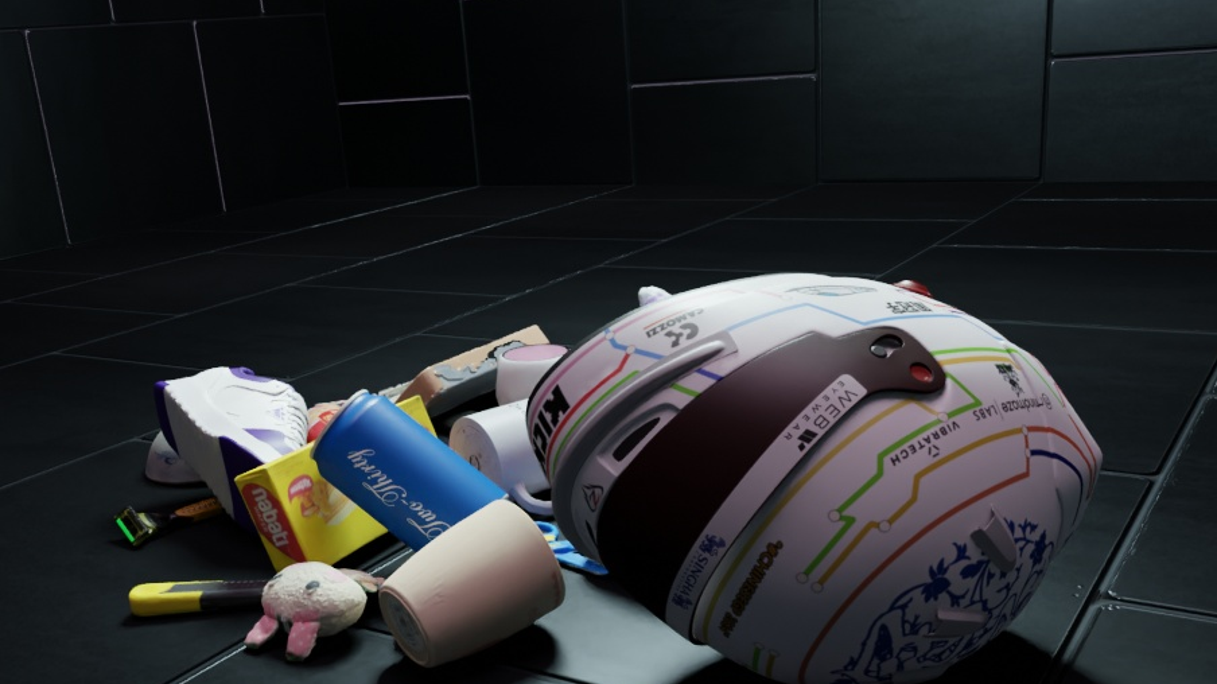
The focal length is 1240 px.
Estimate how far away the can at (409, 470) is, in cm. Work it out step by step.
Opposite edges: (335, 417), (463, 520)
Actual span parallel to the image plane ≈ 12.6 cm
Span in pixels = √((463 − 335)² + (520 − 417)²) = 164 px
Depth = focal length × actual span / span in pixels = 1240 × 12.6 / 164 = 95.3 cm
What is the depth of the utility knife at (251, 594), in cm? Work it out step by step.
Opposite edges: (129, 602), (382, 580)
Actual span parallel to the image plane ≈ 19.2 cm
Span in pixels = √((382 − 129)² + (602 − 580)²) = 254 px
Depth = focal length × actual span / span in pixels = 1240 × 19.2 / 254 = 93.7 cm
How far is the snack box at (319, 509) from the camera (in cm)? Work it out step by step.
Opposite edges: (247, 512), (432, 427)
Actual span parallel to the image plane ≈ 16.8 cm
Span in pixels = √((432 − 247)² + (512 − 427)²) = 204 px
Depth = focal length × actual span / span in pixels = 1240 × 16.8 / 204 = 102.1 cm
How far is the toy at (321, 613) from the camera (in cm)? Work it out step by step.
Opposite edges: (328, 564), (293, 661)
Actual span parallel to the image plane ≈ 7.3 cm
Span in pixels = √((328 − 293)² + (661 − 564)²) = 103 px
Depth = focal length × actual span / span in pixels = 1240 × 7.3 / 103 = 87.9 cm
